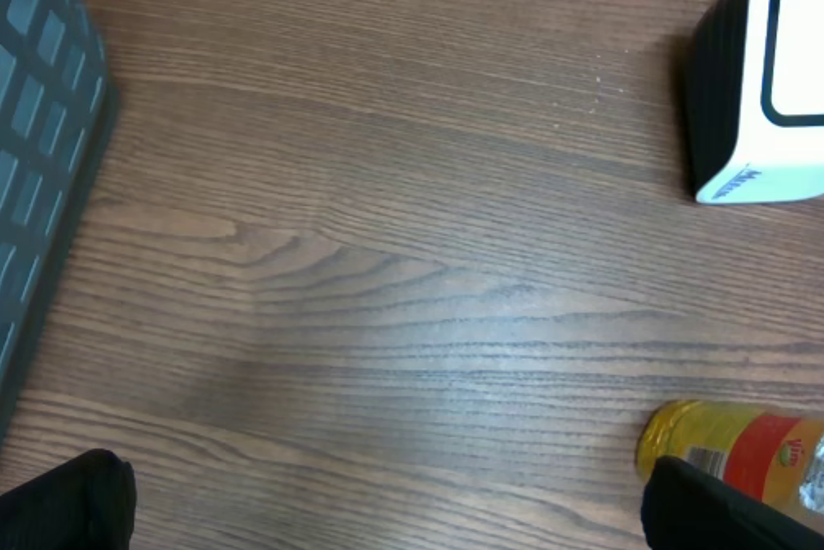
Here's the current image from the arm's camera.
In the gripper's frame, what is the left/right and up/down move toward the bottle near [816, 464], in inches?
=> Shift 6.5 inches to the right and 2.9 inches down.
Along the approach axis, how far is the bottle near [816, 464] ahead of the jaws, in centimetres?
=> Around 8.0 centimetres forward.
